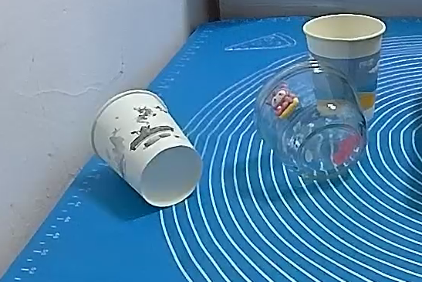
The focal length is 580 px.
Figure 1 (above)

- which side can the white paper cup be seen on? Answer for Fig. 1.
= left
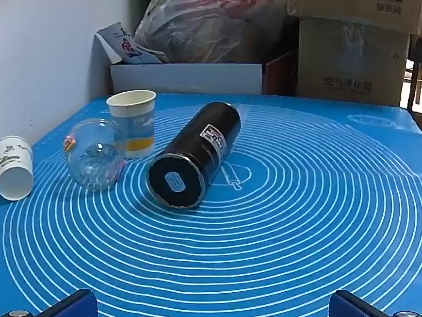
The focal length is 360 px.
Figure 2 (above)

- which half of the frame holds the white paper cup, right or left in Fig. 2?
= left
